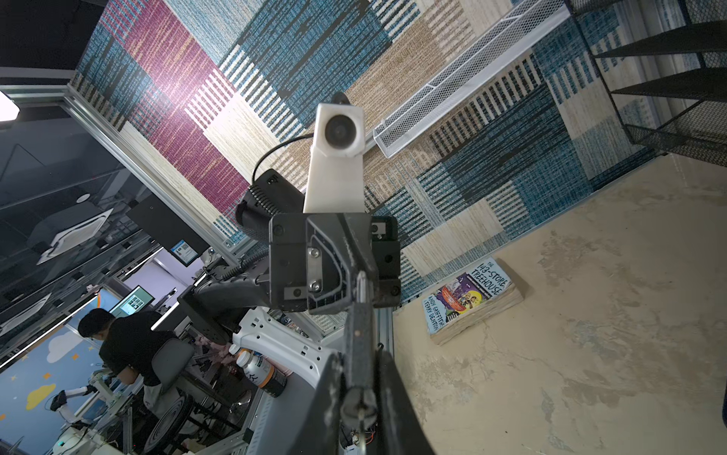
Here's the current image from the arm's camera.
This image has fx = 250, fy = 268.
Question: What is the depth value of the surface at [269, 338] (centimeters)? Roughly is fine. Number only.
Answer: 46

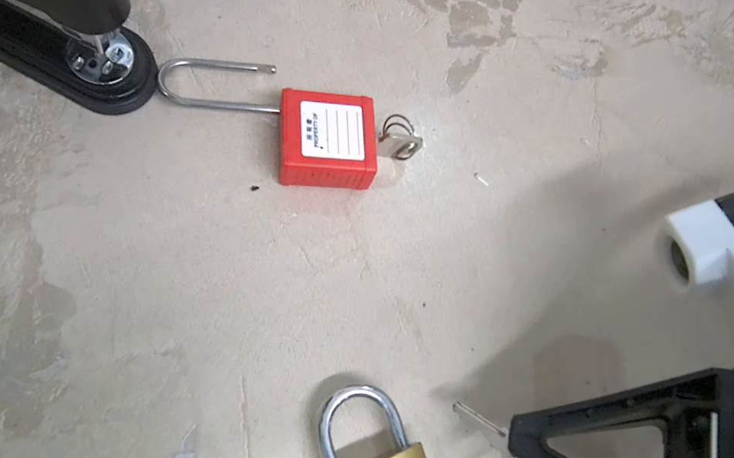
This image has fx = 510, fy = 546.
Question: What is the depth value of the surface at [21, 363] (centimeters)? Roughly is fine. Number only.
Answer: 20

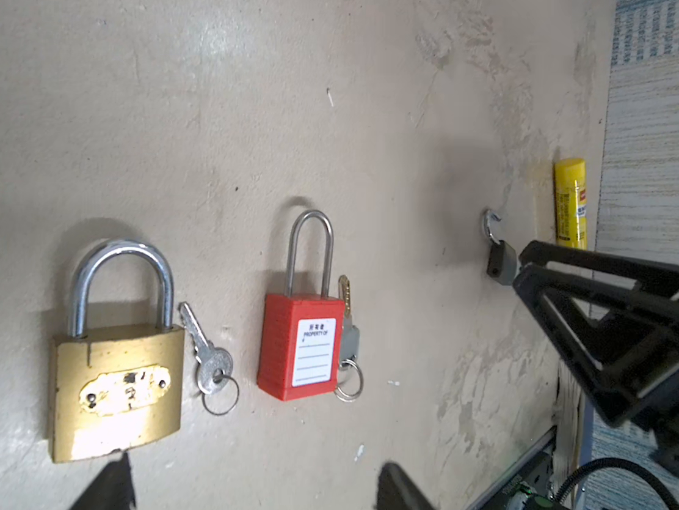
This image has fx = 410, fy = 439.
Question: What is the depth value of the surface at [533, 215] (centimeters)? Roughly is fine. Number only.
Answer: 47

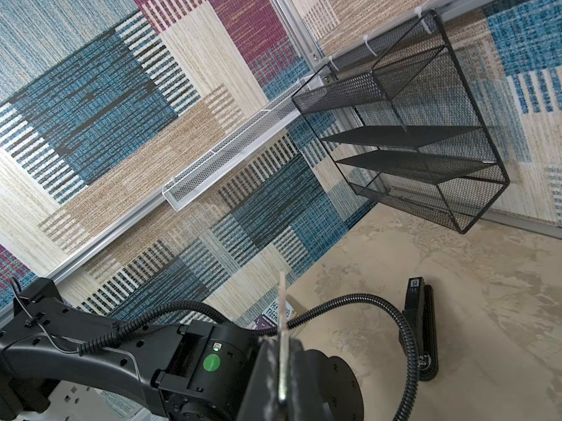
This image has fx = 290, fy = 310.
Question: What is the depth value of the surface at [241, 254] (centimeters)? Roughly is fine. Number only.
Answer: 81

